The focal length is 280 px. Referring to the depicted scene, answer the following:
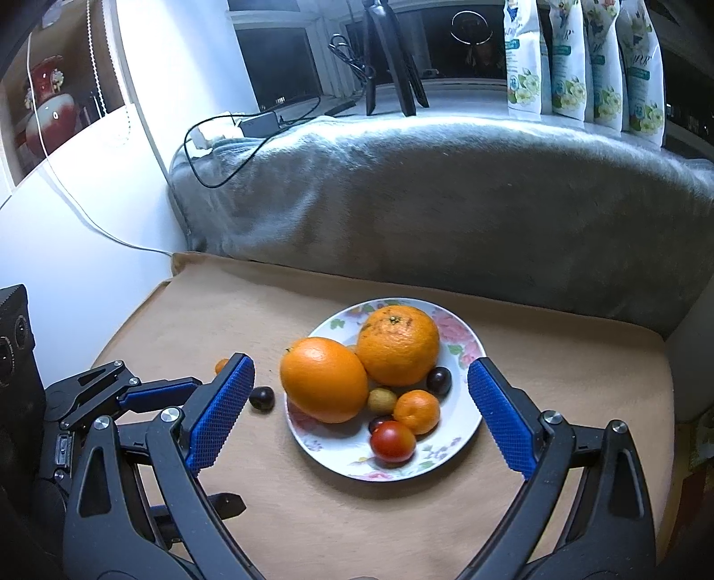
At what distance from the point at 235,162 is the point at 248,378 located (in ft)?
1.002

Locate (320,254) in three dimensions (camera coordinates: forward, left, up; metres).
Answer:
(0.320, 0.045, 0.032)

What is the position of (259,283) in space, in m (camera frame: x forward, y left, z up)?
(0.401, 0.151, -0.002)

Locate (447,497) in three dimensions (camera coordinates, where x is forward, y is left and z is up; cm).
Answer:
(15.3, -6.7, -16.4)

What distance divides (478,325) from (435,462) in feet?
0.476

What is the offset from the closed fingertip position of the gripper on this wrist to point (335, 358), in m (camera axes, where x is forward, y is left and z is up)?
(0.068, 0.018, -0.020)

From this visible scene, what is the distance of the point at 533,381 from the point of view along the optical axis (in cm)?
19.9

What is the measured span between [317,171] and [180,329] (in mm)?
327

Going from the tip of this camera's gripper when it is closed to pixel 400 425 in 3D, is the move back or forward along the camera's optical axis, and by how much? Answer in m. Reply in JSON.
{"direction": "forward", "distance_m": 0.046}

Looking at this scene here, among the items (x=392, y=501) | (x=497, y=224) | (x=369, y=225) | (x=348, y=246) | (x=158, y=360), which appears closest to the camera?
(x=392, y=501)

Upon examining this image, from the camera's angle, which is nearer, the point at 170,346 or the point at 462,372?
the point at 462,372

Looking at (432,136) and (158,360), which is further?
(158,360)

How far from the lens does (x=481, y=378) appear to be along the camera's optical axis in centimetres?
9.8

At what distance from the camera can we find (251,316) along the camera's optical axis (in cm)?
35.5

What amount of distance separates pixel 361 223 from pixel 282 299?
0.544 ft

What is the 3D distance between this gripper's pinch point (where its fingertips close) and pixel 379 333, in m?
0.090

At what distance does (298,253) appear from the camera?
0.334 metres

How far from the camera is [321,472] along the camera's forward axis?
7.49 inches

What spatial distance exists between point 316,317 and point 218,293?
0.202m

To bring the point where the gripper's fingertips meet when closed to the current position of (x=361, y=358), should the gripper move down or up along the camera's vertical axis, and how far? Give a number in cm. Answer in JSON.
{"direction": "down", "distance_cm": 2.7}

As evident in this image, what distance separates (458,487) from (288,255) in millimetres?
319

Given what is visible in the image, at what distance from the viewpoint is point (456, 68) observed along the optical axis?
0.680 meters

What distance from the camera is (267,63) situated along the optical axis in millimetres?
623

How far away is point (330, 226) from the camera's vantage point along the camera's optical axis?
0.284 m

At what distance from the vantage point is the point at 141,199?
0.401 metres

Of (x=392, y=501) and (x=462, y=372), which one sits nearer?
(x=392, y=501)

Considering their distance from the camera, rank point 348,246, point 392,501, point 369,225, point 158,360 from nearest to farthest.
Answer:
point 392,501
point 369,225
point 348,246
point 158,360
